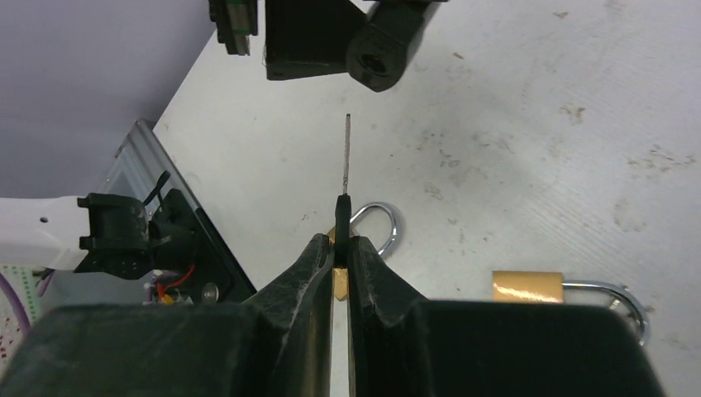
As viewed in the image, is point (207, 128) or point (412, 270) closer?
point (412, 270)

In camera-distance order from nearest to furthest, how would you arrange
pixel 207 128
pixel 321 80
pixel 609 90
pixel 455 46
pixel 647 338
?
pixel 647 338 < pixel 609 90 < pixel 455 46 < pixel 321 80 < pixel 207 128

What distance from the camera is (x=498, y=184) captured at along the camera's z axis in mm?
317

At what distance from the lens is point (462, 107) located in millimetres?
347

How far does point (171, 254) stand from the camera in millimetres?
453

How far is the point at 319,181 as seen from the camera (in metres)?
0.419

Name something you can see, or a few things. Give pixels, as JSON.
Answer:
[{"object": "key", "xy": [346, 153]}]

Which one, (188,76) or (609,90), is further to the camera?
(188,76)

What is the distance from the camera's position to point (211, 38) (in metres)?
0.584

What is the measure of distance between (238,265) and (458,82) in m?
0.339

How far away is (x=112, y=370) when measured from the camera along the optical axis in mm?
30

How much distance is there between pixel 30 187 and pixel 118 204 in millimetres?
352

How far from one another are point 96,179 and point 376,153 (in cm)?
57.6

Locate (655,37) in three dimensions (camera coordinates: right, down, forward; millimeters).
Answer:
(242, -126, 279)

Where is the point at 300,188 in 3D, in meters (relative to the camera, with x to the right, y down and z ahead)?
(-0.057, -0.011, 0.431)

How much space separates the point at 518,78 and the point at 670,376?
0.829 ft

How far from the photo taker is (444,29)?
373 millimetres

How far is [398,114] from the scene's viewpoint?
382 millimetres
